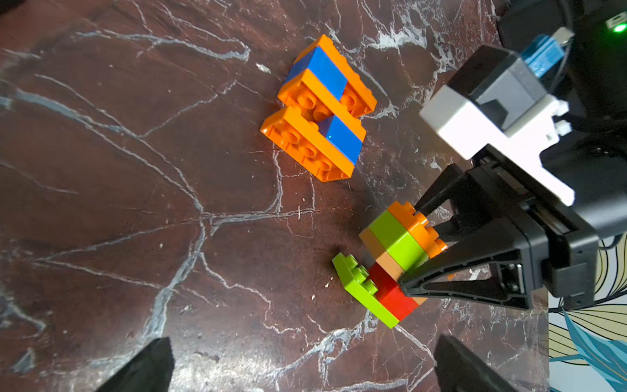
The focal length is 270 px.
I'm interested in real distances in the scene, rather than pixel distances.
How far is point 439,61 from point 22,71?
38.4 cm

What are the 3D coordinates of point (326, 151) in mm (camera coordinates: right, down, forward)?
(8, -28, 181)

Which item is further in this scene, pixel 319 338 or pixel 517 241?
pixel 319 338

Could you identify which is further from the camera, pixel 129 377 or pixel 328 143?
pixel 328 143

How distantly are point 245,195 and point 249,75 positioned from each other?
2.99 inches

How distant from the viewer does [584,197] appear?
0.166 m

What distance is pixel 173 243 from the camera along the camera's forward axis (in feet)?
0.486

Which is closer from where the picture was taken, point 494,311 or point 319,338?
point 319,338

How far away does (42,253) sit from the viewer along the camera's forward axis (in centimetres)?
11.5

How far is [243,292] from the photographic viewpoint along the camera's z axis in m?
0.172

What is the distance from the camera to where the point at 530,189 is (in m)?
0.173

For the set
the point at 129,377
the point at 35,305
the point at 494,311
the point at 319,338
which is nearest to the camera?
the point at 129,377

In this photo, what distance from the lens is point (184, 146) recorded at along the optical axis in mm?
154

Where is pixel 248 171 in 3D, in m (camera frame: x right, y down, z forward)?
(-0.043, -0.015, 0.178)

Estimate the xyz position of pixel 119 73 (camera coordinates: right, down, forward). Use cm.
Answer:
(-10.0, -5.9, 13.6)

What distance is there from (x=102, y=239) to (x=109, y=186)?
24mm

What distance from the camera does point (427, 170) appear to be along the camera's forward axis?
316mm

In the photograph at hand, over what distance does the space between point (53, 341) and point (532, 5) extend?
64.6 cm

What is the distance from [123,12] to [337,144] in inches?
5.47

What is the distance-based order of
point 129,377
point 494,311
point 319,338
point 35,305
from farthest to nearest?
point 494,311 → point 319,338 → point 35,305 → point 129,377

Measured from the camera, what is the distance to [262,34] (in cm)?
19.0

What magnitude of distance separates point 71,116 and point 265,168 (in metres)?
0.104

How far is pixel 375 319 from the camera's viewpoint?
0.249 m
